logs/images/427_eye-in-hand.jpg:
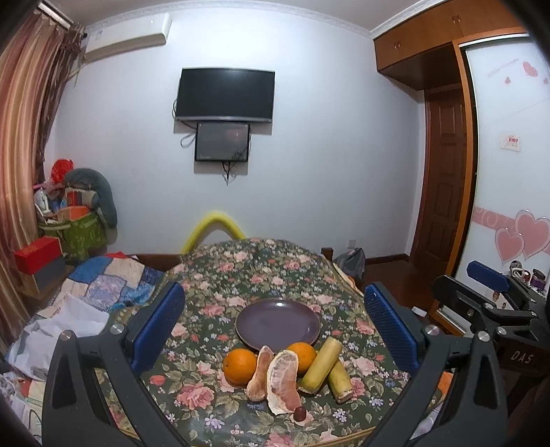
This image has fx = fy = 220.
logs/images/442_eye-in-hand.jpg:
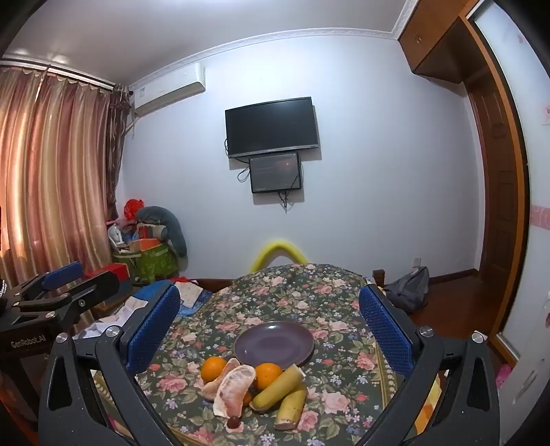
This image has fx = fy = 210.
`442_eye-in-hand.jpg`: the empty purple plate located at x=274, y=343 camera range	48.4 centimeters
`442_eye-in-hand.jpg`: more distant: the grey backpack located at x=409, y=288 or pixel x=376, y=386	The grey backpack located at x=409, y=288
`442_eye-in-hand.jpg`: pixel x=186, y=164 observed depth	180.3 centimeters
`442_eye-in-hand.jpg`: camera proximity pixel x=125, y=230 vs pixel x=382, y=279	Pixel x=382, y=279
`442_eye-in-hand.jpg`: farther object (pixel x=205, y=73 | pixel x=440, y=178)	Pixel x=205, y=73
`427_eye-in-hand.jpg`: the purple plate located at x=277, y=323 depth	48.0 centimeters
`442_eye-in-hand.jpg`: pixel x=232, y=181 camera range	175.5 centimeters
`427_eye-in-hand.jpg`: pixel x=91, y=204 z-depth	119.2 centimeters
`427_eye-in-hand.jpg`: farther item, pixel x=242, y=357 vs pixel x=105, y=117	Pixel x=105, y=117
